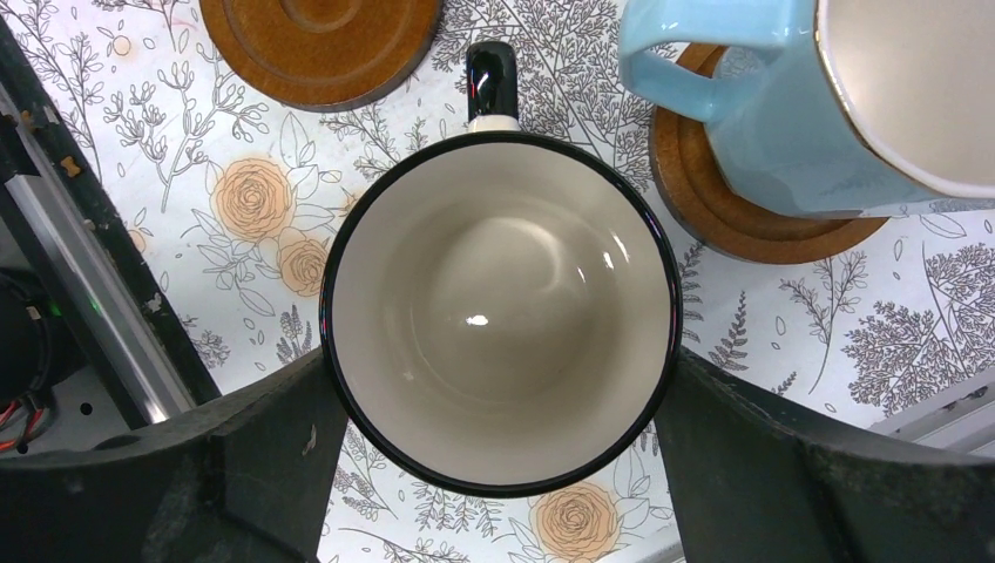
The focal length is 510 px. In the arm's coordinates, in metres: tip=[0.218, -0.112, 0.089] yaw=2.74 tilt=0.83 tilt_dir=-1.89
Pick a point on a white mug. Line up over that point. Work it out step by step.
White mug: pixel (502, 293)
Going straight down, the gripper lands at: (499, 349)
Gap right in the image ≈ 0.002 m
Gap up in the image ≈ 0.016 m
Image right, in the arm's axes = (cos(yaw), sin(yaw)) = (cos(2.74), sin(2.74)) = (-0.920, 0.391)
Image up, in the arm's axes = (-sin(yaw), cos(yaw)) = (-0.391, -0.920)
Move = gap right × image right + gap up × image up = 0.002 × (-0.920, 0.391) + 0.016 × (-0.391, -0.920) = (-0.008, -0.014) m
New position = tip + move = (0.218, -0.112) + (-0.008, -0.014) = (0.210, -0.126) m
Distance to move = √((-0.008)² + (-0.014)²) = 0.016 m
Lined up before the move (within 0.02 m)? 0.016 < 0.02, so yes
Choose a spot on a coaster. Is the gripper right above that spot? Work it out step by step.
Coaster: pixel (751, 233)
Going straight down, the gripper lands at: (499, 349)
Gap right in the image ≈ 0.100 m
Gap up in the image ≈ 0.036 m
Image right, in the arm's axes = (cos(yaw), sin(yaw)) = (cos(2.74), sin(2.74)) = (-0.920, 0.391)
Image up, in the arm's axes = (-sin(yaw), cos(yaw)) = (-0.391, -0.920)
Move = gap right × image right + gap up × image up = 0.100 × (-0.920, 0.391) + 0.036 × (-0.391, -0.920) = (-0.106, 0.006) m
New position = tip + move = (0.218, -0.112) + (-0.106, 0.006) = (0.112, -0.106) m
Distance to move = √((-0.106)² + 0.006²) = 0.106 m
Lined up (within 0.02 m)? 0.106 ≥ 0.02, so no
